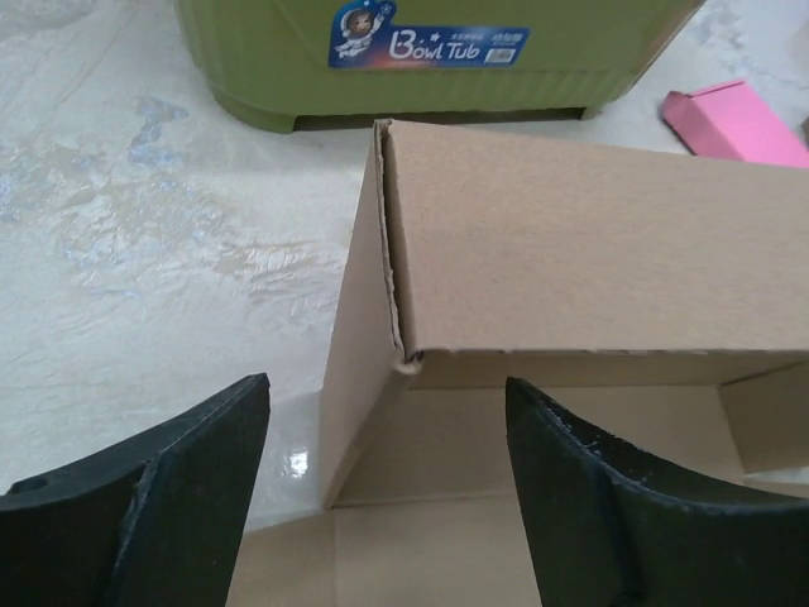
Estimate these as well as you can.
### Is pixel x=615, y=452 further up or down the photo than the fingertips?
down

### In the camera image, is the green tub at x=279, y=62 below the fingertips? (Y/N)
N

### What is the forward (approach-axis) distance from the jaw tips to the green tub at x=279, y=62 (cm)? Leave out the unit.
19.9

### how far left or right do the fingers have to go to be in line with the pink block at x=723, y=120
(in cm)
27.1 right

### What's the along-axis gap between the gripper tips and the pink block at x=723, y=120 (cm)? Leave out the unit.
30.7

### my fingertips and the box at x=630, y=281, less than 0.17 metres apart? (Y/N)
Y

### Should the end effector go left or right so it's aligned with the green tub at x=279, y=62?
left

